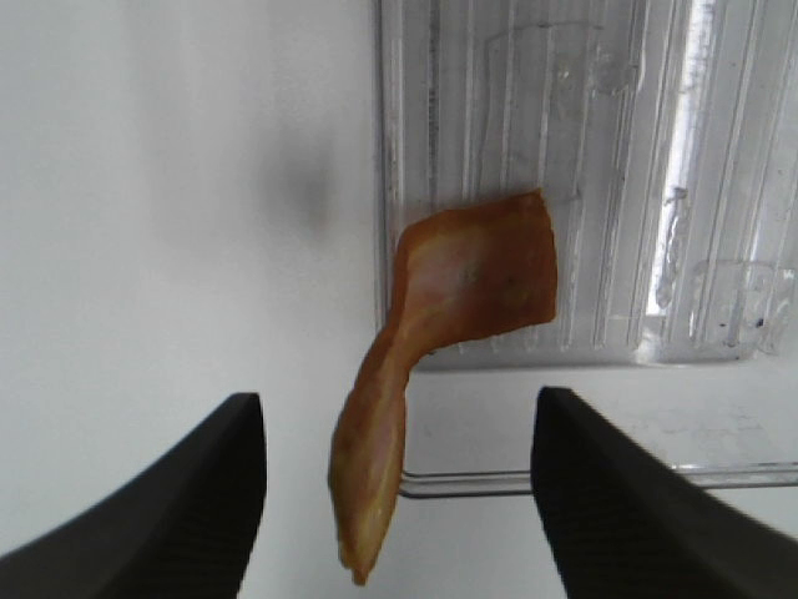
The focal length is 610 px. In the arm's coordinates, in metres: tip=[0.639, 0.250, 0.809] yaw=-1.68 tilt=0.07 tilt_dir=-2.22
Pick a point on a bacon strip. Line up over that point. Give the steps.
Bacon strip: at (461, 287)
Going straight down, the gripper lands at: (394, 416)
Error right in the image: about 0.025 m
Error up in the image: about -0.001 m
Image right, in the arm's axes = (cos(yaw), sin(yaw)) = (cos(-1.68), sin(-1.68)) = (-0.109, -0.994)
Image up, in the arm's axes = (-sin(yaw), cos(yaw)) = (0.994, -0.109)
Move = error right * image right + error up * image up = 0.025 * (-0.109, -0.994) + (-0.001) * (0.994, -0.109) = (-0.004, -0.025) m
Goal = tip + move = (0.639, 0.250) + (-0.004, -0.025) = (0.635, 0.225) m
Length of the move = sqrt((-0.004)^2 + (-0.025)^2) = 0.025 m
Lined up before moving (within 0.02 m)? 0.025 >= 0.02, so no
